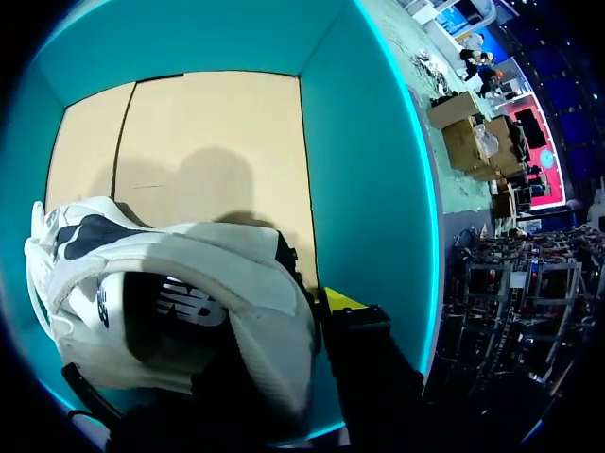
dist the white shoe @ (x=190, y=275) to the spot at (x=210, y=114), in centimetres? 17.4 cm
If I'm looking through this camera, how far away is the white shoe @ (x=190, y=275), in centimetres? 6.7 cm
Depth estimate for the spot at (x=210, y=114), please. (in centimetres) 17.0 cm
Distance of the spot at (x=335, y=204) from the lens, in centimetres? 16.0 cm
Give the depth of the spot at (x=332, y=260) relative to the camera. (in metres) 0.169 m
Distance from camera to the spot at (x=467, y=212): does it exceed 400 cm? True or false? false
